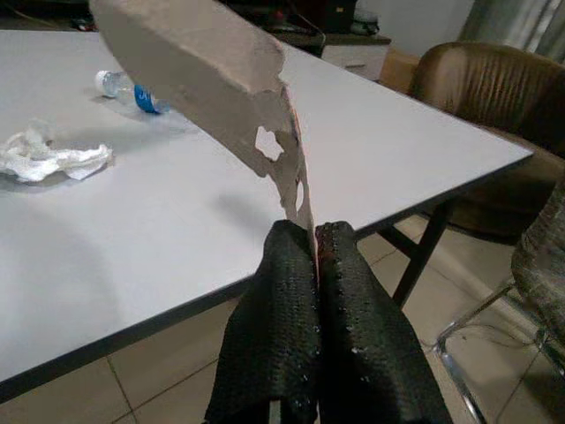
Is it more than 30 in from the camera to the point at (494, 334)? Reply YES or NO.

YES

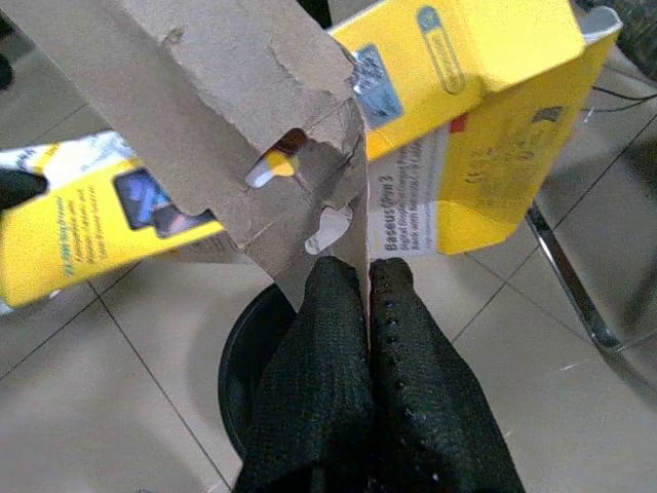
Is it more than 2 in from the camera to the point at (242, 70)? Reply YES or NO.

YES

